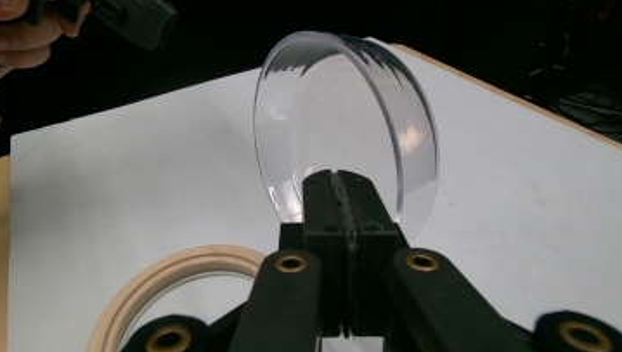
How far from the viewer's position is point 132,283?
0.149 m

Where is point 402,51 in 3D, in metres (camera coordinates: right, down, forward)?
(0.132, -0.180, 0.545)

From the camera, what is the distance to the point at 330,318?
7.7 cm

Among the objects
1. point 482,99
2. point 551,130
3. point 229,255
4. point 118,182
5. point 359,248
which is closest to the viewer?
point 359,248

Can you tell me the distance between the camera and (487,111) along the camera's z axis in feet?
1.347

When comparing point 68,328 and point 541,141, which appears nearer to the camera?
point 68,328

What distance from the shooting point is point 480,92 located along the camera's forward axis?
44.4 centimetres

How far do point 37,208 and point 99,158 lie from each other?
0.240ft

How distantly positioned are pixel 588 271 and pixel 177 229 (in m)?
0.294

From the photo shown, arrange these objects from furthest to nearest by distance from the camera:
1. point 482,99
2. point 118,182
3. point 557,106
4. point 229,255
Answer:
point 557,106 > point 482,99 > point 118,182 > point 229,255

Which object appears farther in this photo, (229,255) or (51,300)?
(51,300)

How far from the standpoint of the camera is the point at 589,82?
1809 millimetres

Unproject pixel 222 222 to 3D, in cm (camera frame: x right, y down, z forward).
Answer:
(-7.1, 3.7, 29.9)

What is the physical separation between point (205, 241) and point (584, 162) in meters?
0.336

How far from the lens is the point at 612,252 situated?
264mm

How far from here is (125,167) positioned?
0.354m

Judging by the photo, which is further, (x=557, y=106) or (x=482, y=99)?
(x=557, y=106)

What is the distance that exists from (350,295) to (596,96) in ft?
7.028

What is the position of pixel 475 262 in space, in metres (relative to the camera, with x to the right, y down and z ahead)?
(0.114, 0.060, 0.263)

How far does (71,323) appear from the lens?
0.770 ft

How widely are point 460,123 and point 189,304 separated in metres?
0.311

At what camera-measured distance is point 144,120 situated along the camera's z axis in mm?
417

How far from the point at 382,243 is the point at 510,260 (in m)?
0.228
